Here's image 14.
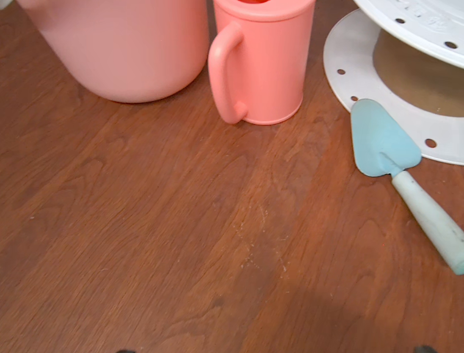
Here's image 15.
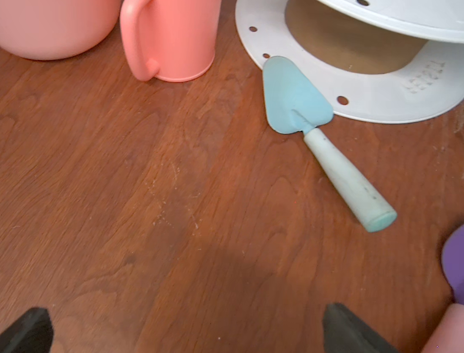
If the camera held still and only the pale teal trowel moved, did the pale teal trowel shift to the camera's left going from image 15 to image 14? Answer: no
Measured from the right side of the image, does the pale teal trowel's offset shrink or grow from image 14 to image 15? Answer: grow
